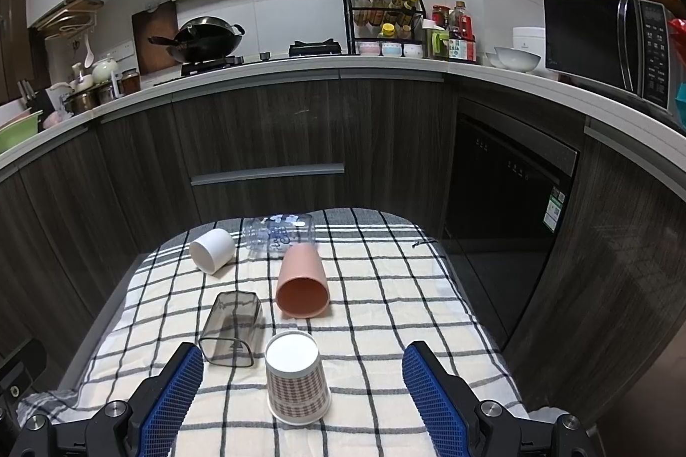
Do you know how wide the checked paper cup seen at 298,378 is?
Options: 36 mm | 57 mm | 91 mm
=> 57 mm
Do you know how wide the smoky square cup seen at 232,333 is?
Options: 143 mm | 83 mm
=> 83 mm
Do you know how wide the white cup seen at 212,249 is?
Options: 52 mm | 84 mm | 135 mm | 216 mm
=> 84 mm
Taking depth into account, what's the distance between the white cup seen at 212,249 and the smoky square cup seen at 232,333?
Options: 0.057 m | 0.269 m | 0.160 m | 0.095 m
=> 0.160 m
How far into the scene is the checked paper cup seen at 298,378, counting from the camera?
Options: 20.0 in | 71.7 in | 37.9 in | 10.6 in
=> 10.6 in
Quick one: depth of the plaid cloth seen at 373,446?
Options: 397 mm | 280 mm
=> 280 mm
